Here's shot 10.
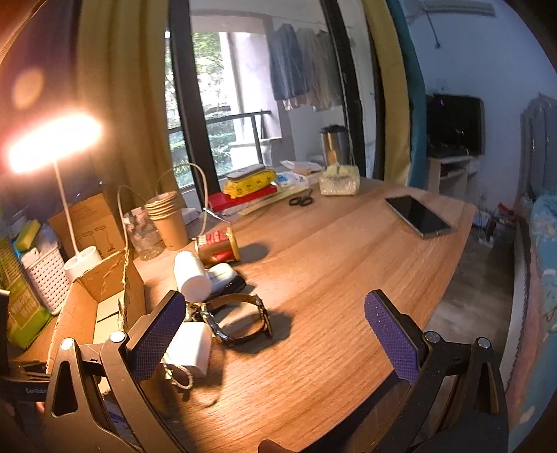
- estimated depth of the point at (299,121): 237.8 cm.
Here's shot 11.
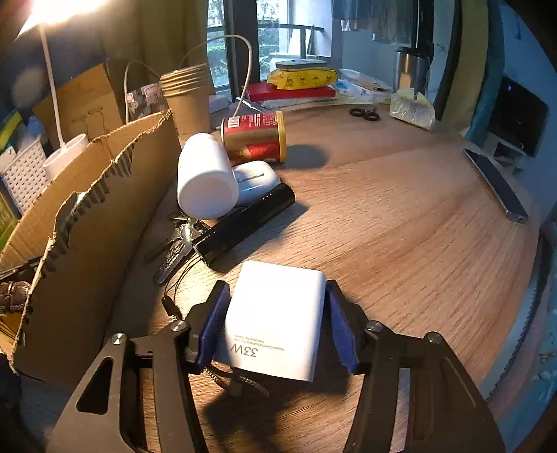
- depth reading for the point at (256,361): 7.8 cm.
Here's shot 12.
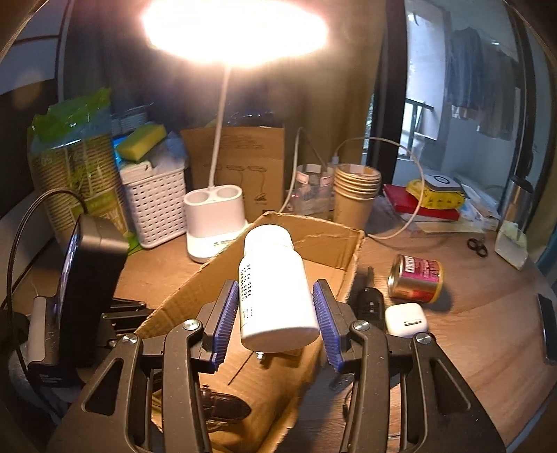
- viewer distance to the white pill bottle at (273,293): 10.5 cm.
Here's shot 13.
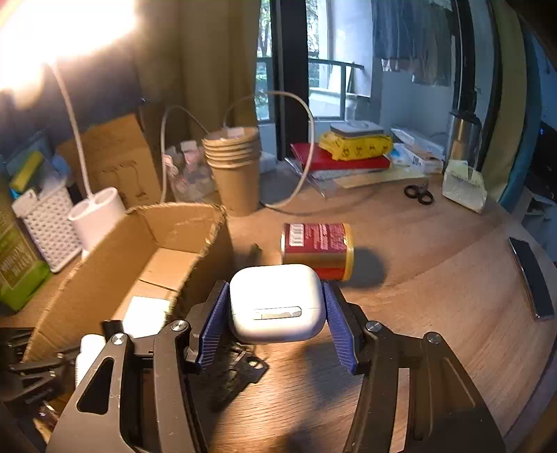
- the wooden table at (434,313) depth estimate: 16.0 cm.
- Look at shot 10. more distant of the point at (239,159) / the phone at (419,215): The point at (239,159).
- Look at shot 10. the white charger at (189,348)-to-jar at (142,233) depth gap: 20.8 cm.
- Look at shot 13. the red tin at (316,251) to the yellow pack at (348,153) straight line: 24.5 cm.
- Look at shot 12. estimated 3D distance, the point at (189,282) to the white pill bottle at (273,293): 10.7 cm.
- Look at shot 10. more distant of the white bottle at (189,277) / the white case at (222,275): The white case.
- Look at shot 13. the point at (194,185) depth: 27.0 cm.
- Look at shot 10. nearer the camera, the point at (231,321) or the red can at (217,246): The point at (231,321).
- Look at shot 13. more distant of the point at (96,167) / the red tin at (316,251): The point at (96,167).
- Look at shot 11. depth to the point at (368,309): 11.7 cm.
